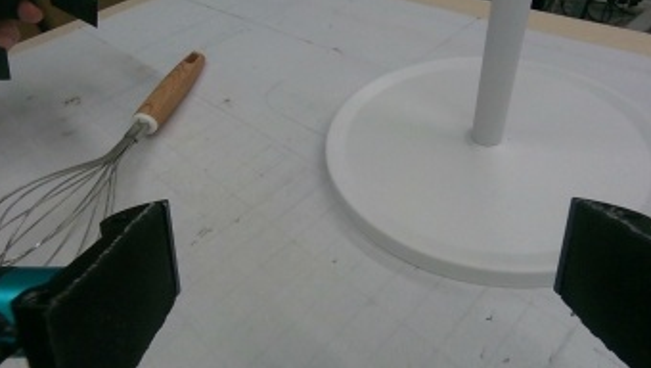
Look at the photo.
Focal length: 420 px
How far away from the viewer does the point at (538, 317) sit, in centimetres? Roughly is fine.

19 centimetres

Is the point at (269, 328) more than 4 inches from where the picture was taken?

yes

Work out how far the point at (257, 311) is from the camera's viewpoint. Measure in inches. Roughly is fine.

8 inches

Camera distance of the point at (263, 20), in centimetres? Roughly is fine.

47 centimetres

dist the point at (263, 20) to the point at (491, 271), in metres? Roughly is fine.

0.39 metres

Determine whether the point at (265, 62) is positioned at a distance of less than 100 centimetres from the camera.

yes

